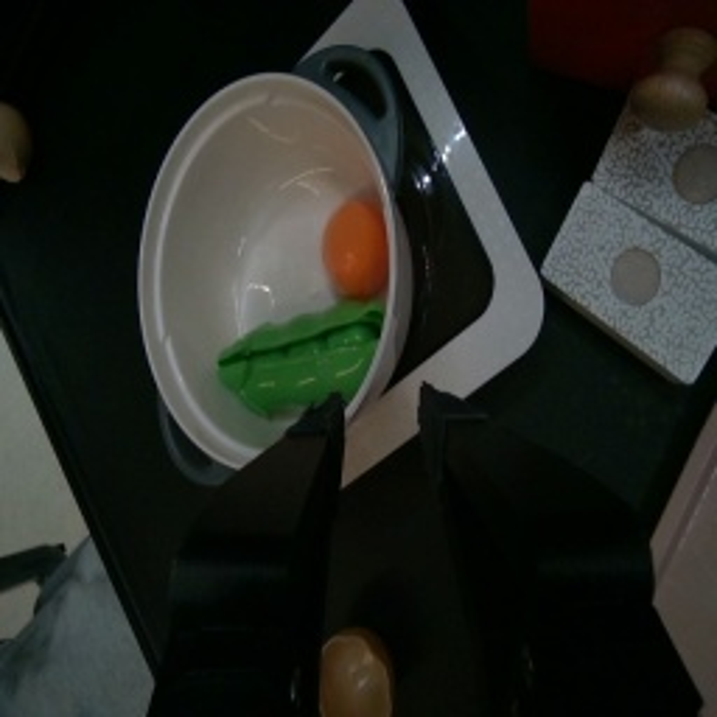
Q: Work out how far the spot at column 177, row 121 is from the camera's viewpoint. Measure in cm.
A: 29.4 cm.
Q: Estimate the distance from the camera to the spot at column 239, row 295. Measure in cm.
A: 26.2 cm.
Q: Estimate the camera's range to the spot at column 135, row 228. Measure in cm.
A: 30.7 cm.
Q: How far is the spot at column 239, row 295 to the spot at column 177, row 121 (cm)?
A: 10.9 cm.
